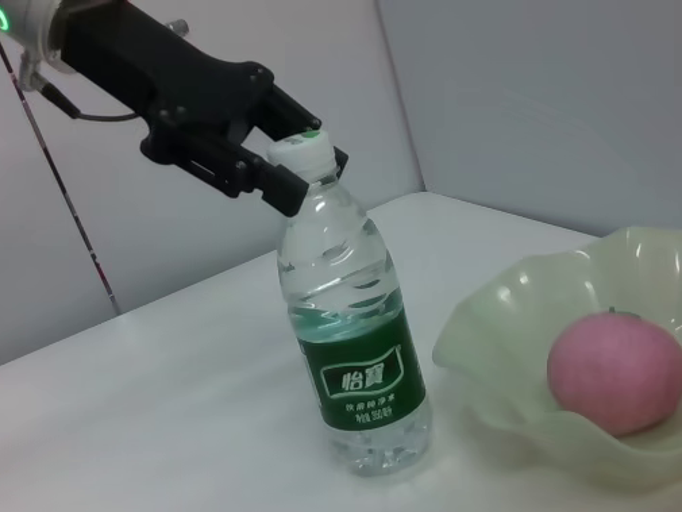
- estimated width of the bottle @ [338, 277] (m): 0.058
